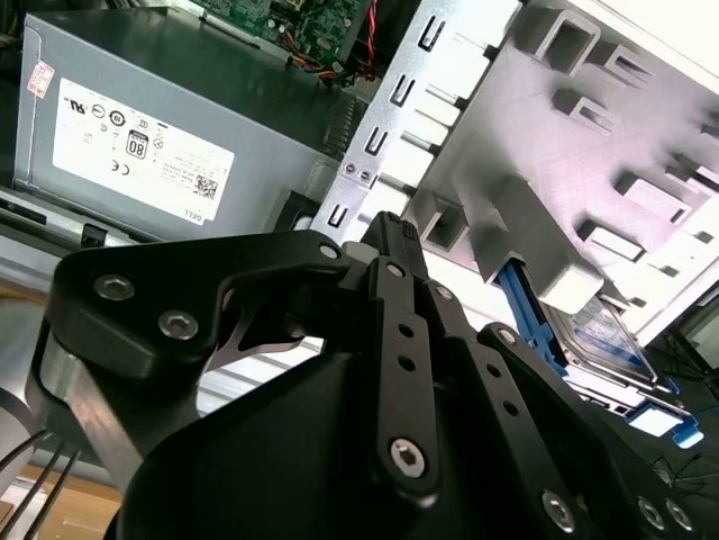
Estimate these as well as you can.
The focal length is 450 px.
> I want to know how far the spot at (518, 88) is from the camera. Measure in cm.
It's about 32.4 cm away.
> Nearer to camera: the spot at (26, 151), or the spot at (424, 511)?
The spot at (424, 511) is nearer.
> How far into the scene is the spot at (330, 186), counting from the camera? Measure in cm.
Close to 20.2 cm.
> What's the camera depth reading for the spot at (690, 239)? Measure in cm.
It's about 38.9 cm away.
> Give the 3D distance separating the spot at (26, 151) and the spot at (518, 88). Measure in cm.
It comes to 30.7 cm.
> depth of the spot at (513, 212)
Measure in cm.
It's 33.9 cm away.
